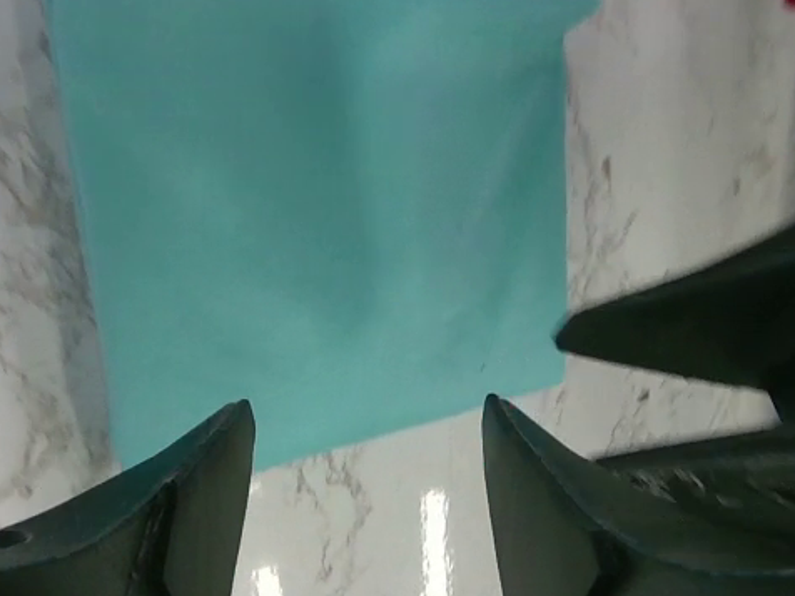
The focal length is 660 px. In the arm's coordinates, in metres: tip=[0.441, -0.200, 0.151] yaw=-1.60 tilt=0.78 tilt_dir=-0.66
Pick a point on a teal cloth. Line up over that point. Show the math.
Teal cloth: pixel (316, 137)
Going straight down, the gripper lands at: (211, 307)
Gap right in the image ≈ 0.047 m
Gap up in the image ≈ 0.061 m
Image right, in the arm's axes = (cos(yaw), sin(yaw)) = (cos(-1.60), sin(-1.60)) = (-0.029, -1.000)
Image up, in the arm's axes = (-sin(yaw), cos(yaw)) = (1.000, -0.029)
Move = gap right × image right + gap up × image up = 0.047 × (-0.029, -1.000) + 0.061 × (1.000, -0.029) = (0.060, -0.049) m
Goal = tip + move = (0.441, -0.200) + (0.060, -0.049) = (0.501, -0.249) m
Distance to move = √(0.060² + (-0.049)²) = 0.077 m
Already lined up (within 0.02 m)? 0.077 ≥ 0.02, so no
